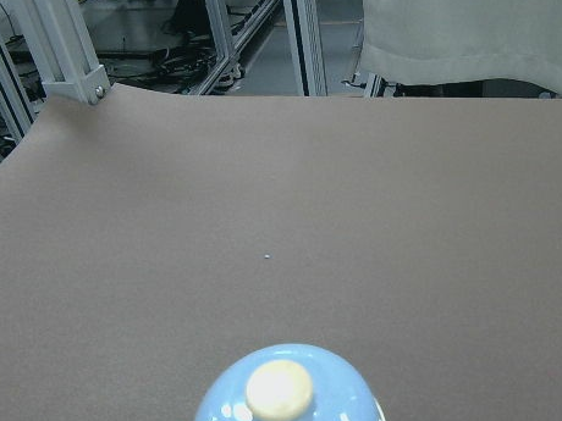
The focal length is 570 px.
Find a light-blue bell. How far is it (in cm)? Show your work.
Location: (291, 398)
Edge pixels: (204, 399), (374, 399)
Apparent size = 374 - 204 = 170 px
Real size ≈ 5.4 cm
Depth = focal length · real size / apparent size = 570 · 5.4 / 170 = 18.1 cm
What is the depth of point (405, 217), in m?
0.300
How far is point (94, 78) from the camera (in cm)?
41.8
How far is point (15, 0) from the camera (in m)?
0.374
